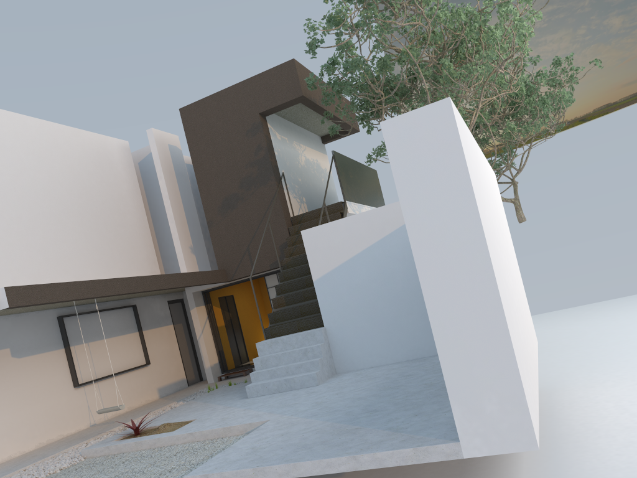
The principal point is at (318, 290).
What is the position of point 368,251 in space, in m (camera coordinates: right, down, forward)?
(0.73, -0.57, 8.02)

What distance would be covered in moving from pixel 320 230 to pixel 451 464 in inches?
160

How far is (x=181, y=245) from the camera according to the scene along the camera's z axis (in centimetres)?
1218

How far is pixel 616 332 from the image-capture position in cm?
1018

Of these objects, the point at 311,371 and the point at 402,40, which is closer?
the point at 311,371

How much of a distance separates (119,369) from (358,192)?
6.10m

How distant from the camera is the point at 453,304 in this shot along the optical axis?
3.67m

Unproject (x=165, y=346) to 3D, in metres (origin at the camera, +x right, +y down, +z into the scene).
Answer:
(-3.39, 1.22, 12.14)

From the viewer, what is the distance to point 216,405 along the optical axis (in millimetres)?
8186

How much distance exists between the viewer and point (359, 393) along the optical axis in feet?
20.9

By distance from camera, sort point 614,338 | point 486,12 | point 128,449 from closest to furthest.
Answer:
point 128,449 < point 486,12 < point 614,338

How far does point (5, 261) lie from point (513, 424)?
850 centimetres

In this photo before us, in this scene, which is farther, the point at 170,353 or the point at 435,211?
the point at 170,353

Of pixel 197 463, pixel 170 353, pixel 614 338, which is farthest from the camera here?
pixel 170 353

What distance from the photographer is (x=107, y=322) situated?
1073 centimetres

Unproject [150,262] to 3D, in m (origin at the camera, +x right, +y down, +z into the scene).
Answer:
(-3.77, -0.63, 12.35)

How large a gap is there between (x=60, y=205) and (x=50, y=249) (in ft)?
3.21

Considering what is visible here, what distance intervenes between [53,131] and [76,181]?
1.00 m

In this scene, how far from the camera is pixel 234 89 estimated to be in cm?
1100

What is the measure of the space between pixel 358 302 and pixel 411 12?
1754 centimetres

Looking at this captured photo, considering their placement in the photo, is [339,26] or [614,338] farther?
[614,338]

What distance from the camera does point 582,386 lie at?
23.4 ft

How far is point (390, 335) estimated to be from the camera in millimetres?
7999
